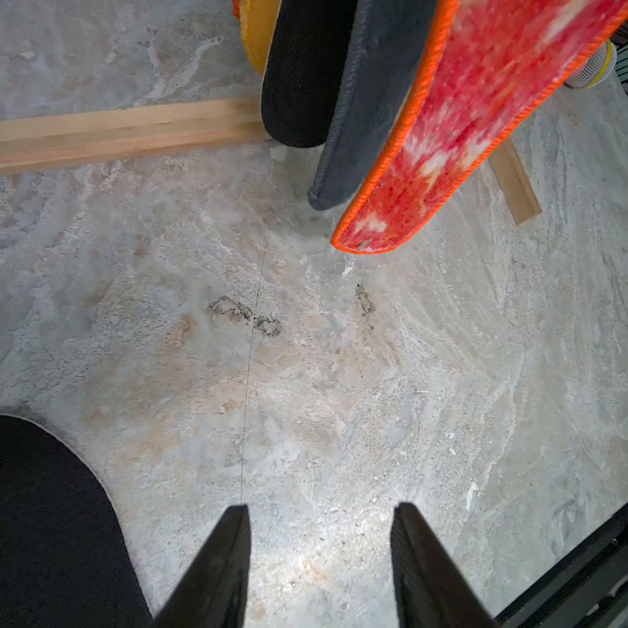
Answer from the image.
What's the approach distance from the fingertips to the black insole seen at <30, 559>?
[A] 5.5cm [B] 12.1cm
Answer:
[A]
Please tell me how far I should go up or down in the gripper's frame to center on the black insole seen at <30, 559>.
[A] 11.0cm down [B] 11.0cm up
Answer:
[A]
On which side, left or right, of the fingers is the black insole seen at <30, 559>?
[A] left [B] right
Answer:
[A]
